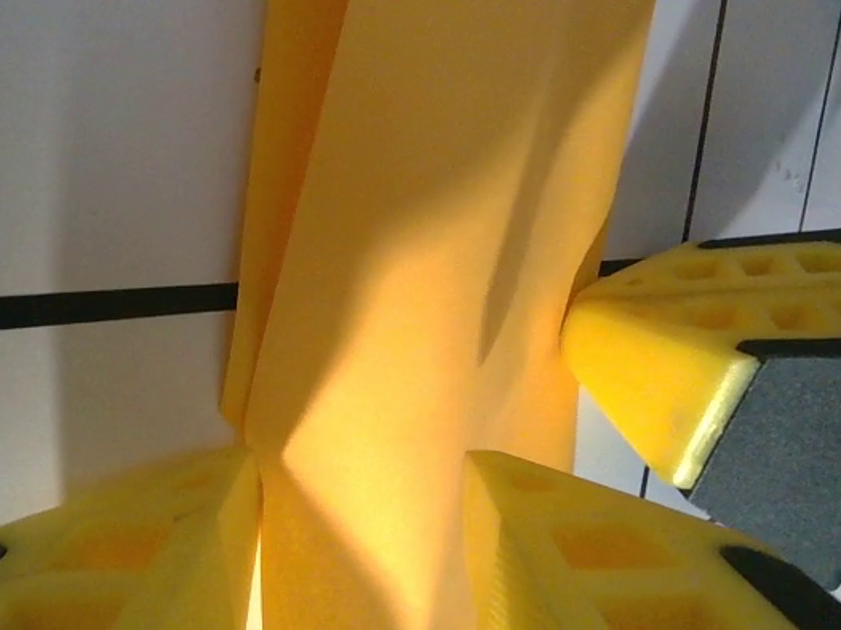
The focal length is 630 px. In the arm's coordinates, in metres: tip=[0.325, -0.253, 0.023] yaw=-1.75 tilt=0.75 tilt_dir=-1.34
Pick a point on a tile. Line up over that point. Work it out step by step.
Tile: at (51, 29)
Going straight down, the gripper lands at: (318, 455)
Error right in the image: about -0.035 m
Error up in the image: about 0.063 m
Image right, in the arm's axes = (cos(yaw), sin(yaw)) = (cos(-1.75), sin(-1.75)) = (-0.178, -0.984)
Image up, in the arm's axes = (-sin(yaw), cos(yaw)) = (0.984, -0.178)
Move = error right * image right + error up * image up = -0.035 * (-0.178, -0.984) + 0.063 * (0.984, -0.178) = (0.068, 0.023) m
Target = tip + move = (0.325, -0.253) + (0.068, 0.023) = (0.393, -0.230) m
Distance to move = sqrt(0.068^2 + 0.023^2) = 0.072 m
Lined up already (within 0.02 m)? 0.072 >= 0.02, so no
